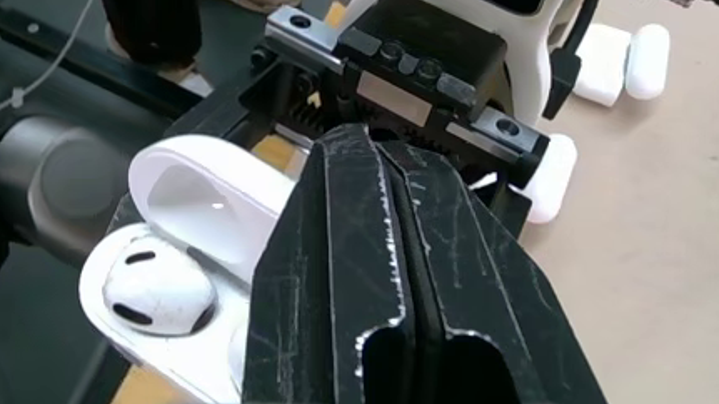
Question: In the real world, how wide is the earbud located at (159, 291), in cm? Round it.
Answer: 2 cm

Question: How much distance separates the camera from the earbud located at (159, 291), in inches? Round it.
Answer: 4 in

